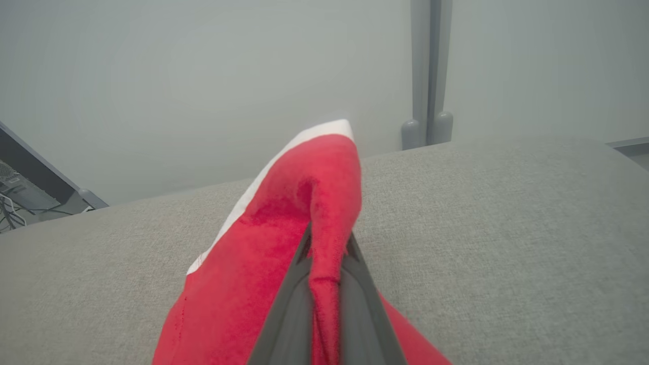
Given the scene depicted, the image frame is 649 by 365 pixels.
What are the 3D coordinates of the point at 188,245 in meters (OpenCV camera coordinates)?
(-0.142, 0.044, 0.260)

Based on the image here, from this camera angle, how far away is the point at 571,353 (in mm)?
125

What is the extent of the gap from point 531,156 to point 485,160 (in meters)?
0.040

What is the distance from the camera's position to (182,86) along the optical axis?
0.398 m

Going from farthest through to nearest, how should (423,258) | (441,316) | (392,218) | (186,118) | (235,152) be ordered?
1. (235,152)
2. (186,118)
3. (392,218)
4. (423,258)
5. (441,316)

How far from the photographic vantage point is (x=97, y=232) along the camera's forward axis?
0.334 meters

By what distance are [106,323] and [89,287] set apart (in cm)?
6.9

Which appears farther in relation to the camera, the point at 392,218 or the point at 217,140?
the point at 217,140

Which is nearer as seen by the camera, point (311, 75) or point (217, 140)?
point (311, 75)

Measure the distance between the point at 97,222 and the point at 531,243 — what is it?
514mm

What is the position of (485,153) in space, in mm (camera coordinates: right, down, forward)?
(166, -53, 259)

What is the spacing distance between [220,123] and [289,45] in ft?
0.594

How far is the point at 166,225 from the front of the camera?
0.984 feet

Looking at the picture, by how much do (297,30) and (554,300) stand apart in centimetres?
39.9

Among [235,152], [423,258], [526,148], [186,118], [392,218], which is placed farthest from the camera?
[235,152]

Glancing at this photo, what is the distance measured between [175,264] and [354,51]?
362mm

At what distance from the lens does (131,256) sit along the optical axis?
27.3 centimetres

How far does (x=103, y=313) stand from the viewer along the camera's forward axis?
221 millimetres

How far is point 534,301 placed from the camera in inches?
5.75

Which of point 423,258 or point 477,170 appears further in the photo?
point 477,170

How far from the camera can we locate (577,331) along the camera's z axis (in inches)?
5.13

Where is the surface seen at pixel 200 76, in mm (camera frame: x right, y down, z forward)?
(-196, -199, 387)

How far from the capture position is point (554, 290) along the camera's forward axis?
0.147m
